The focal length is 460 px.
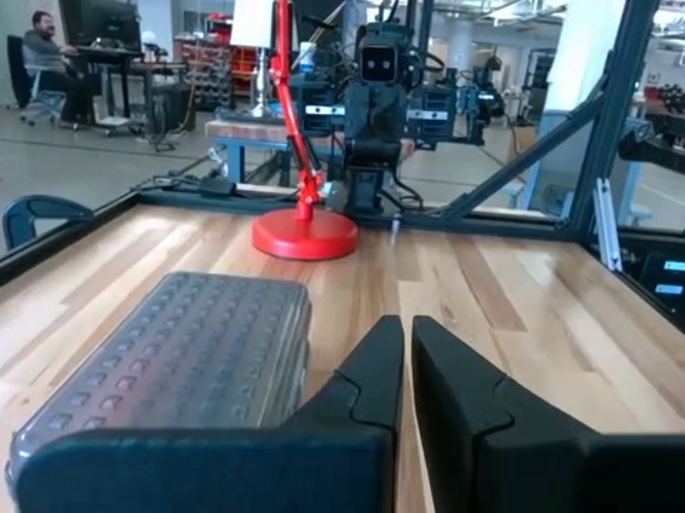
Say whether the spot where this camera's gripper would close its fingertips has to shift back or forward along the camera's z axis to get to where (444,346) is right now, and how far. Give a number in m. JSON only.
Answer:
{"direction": "back", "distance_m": 0.023}

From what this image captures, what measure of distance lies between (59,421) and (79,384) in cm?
2.9

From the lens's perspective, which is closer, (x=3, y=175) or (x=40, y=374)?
(x=40, y=374)

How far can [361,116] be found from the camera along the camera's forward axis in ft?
1.79

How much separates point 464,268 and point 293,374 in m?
0.37

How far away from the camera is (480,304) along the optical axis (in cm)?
51.8

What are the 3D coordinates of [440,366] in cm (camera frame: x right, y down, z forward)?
(1.7, 1.9, 7.7)

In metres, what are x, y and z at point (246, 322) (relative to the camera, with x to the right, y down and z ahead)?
(-0.068, 0.047, 0.333)

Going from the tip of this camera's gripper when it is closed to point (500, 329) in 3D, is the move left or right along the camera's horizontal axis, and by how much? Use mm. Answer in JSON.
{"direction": "right", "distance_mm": 146}

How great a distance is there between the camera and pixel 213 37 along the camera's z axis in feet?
14.27

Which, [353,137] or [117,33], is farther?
[117,33]

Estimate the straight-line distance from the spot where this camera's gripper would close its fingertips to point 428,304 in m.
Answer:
0.41

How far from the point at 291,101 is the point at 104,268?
29.3cm

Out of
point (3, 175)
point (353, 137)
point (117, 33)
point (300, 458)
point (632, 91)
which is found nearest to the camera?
point (300, 458)

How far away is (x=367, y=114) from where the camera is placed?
54.2 centimetres

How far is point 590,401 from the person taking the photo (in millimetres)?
365

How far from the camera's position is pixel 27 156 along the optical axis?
150.94 inches

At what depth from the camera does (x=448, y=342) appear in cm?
8.8

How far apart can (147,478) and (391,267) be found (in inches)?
22.74

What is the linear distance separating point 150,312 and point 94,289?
0.665 feet

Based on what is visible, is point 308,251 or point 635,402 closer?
point 635,402

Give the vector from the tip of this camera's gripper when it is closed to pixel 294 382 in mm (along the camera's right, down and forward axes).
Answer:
(-49, 66, 208)

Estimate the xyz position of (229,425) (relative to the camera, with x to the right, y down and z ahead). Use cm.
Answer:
(-5.8, 8.7, 24.0)

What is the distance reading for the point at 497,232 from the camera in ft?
2.49

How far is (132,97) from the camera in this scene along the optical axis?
183.21 inches

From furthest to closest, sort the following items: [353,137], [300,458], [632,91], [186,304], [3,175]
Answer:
1. [3,175]
2. [632,91]
3. [353,137]
4. [186,304]
5. [300,458]

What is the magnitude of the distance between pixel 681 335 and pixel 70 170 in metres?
3.96
